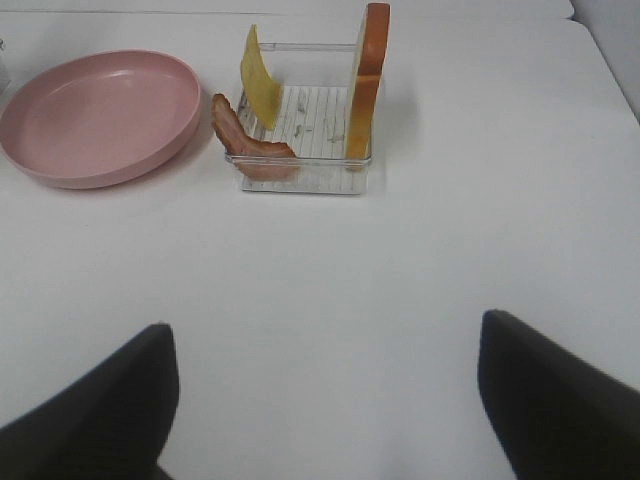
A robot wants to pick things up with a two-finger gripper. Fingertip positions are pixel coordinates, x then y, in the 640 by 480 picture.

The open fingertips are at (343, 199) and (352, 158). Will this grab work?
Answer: No

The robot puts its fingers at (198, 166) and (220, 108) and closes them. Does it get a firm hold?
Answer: No

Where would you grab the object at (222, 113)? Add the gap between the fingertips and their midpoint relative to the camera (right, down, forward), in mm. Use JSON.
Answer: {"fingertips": [[289, 193], [301, 152]], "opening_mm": 55, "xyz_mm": [-23, -47, 476]}

